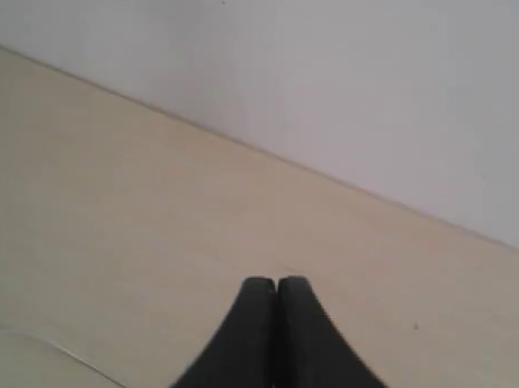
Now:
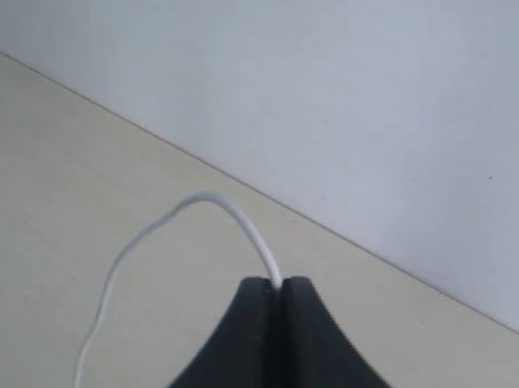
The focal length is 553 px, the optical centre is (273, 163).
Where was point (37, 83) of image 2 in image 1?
out of view
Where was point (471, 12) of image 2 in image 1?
out of view
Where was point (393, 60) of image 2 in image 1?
out of view
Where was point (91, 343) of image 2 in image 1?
out of view
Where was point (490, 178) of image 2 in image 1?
out of view
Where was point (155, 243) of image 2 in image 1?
out of view
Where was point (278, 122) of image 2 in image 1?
out of view
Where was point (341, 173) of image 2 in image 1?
[82, 11]
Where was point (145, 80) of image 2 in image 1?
out of view
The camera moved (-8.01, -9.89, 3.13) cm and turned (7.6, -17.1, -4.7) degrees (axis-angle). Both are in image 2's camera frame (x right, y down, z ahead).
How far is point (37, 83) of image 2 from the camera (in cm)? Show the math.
In image 1: out of view, so can't triangulate
Estimated depth ≈ 86.1 cm
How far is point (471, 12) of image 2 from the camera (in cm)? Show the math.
In image 1: out of view, so can't triangulate
Estimated depth ≈ 43.4 cm
